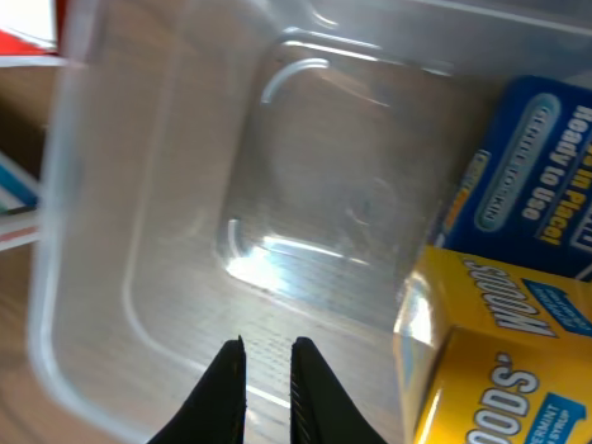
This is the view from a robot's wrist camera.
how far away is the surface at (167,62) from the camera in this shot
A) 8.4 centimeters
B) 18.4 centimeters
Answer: B
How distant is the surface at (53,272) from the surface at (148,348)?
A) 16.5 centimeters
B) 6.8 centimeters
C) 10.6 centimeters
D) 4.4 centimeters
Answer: B
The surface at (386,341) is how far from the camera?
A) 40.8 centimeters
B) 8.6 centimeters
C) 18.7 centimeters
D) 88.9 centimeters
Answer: C
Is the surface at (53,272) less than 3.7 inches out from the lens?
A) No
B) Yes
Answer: A
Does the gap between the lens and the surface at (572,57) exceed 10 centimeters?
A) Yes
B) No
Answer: A
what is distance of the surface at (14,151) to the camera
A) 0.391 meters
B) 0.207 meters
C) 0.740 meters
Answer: B
